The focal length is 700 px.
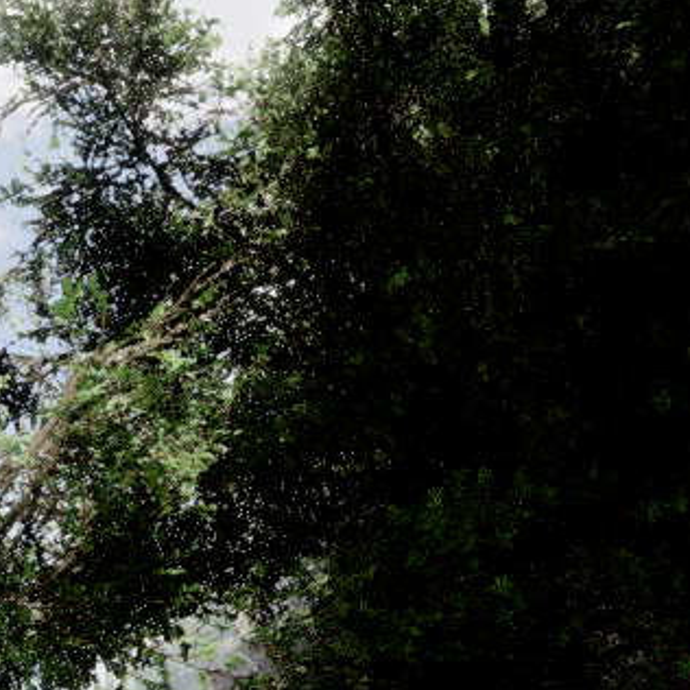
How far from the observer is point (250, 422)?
4.80 meters

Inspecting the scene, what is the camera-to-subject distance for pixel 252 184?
6931mm

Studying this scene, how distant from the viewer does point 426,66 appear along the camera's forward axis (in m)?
4.95

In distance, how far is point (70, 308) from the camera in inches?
97.5
